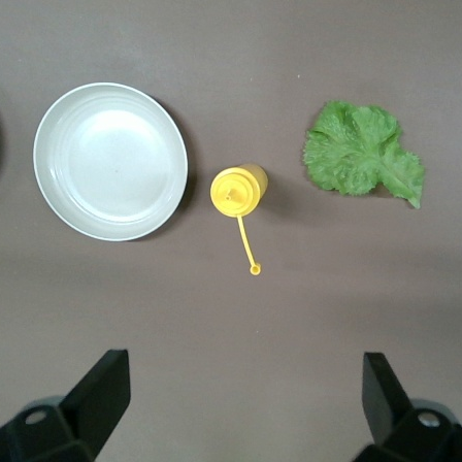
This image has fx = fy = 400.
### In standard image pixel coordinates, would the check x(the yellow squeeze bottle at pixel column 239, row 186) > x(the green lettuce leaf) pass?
no

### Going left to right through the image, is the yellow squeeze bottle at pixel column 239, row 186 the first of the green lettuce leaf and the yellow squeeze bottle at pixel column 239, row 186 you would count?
yes

